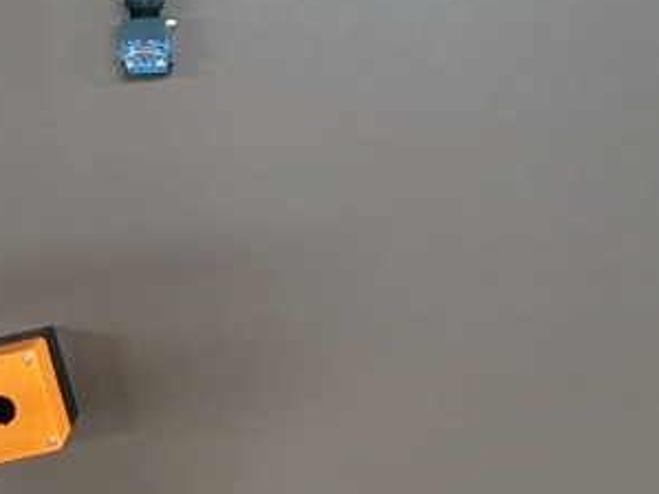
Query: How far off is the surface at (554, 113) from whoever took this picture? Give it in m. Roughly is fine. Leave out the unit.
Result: 0.65
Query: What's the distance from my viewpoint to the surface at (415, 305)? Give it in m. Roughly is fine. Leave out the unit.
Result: 0.66
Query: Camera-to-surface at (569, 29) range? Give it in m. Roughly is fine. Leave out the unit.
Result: 0.63
